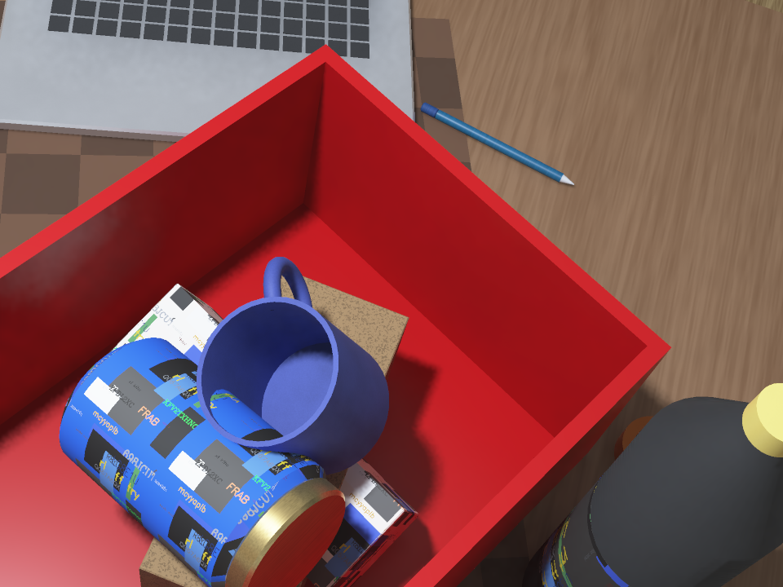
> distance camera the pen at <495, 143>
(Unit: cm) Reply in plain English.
The depth is 97 cm.
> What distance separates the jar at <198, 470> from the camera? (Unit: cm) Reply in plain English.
Maybe 61 cm.
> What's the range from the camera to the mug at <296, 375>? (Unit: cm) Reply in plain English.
It's about 71 cm away.
